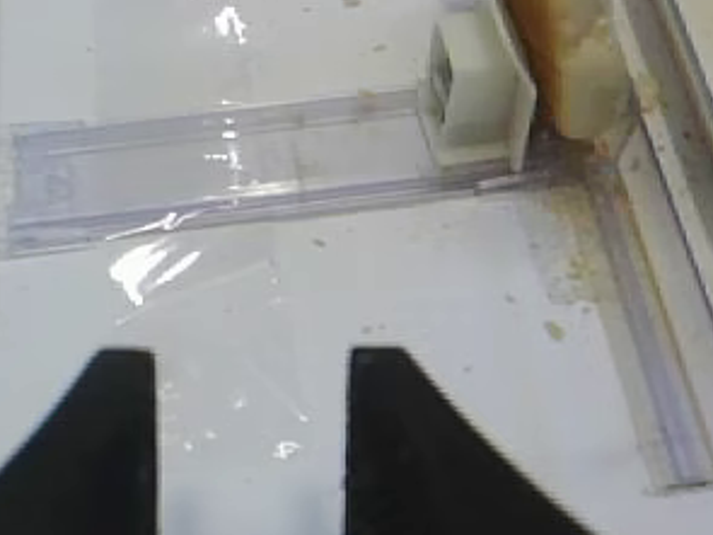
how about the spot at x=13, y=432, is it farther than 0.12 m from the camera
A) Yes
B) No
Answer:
A) Yes
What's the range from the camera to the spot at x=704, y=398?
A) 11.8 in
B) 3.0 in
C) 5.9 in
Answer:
A) 11.8 in
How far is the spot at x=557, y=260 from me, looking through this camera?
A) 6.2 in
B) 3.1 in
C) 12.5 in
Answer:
C) 12.5 in
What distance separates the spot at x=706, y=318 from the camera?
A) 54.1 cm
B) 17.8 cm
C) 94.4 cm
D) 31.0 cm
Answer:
D) 31.0 cm
